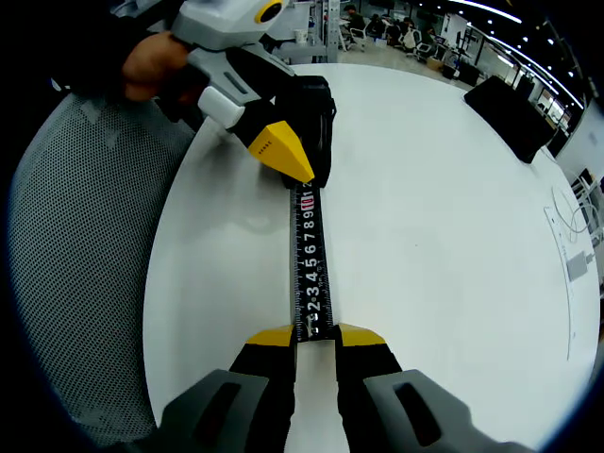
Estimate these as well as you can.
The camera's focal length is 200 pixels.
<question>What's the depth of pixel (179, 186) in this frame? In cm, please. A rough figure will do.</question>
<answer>19 centimeters.</answer>
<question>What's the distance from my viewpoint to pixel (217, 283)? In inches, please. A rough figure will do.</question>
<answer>6 inches.</answer>
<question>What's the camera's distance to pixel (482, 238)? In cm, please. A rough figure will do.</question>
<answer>15 centimeters.</answer>
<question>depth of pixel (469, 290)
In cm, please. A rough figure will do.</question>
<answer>13 centimeters.</answer>
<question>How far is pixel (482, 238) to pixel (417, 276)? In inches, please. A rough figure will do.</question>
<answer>4 inches.</answer>
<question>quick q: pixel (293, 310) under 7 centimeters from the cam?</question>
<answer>No.</answer>
